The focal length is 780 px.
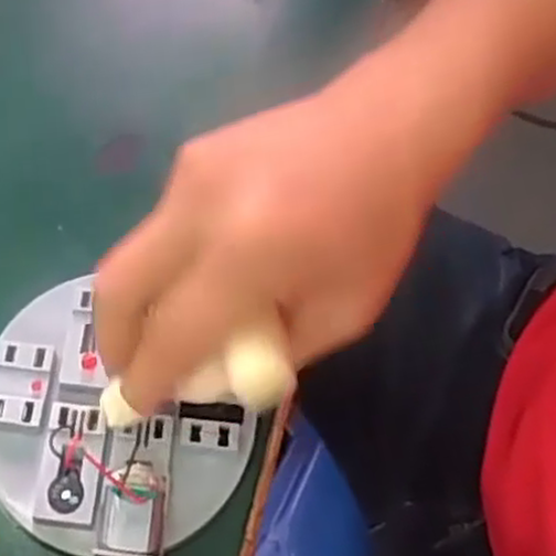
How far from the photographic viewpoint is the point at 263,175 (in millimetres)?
238

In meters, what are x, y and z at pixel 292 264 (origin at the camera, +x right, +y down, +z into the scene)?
(0.004, -0.005, 0.241)

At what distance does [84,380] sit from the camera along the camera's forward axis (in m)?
0.295

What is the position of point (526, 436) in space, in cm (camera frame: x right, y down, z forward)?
(12.4, 7.7, 44.0)

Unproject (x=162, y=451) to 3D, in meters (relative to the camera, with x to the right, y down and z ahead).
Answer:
(-0.043, 0.060, 0.291)

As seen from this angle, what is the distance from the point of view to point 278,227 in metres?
0.235

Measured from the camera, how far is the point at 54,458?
11.07 inches

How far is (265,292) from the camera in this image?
0.241 metres

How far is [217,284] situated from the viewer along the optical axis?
0.777ft

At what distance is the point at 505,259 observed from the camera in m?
0.570

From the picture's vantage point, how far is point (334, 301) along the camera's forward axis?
0.256 m

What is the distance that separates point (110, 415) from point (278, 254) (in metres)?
0.088

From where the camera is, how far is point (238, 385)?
0.239 metres
